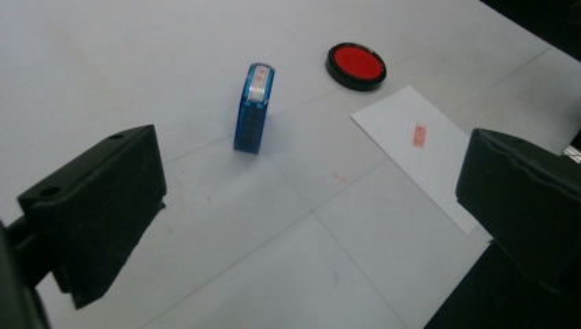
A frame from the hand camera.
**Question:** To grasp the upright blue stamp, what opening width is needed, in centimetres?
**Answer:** 1.8

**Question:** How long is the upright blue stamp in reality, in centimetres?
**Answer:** 6.9

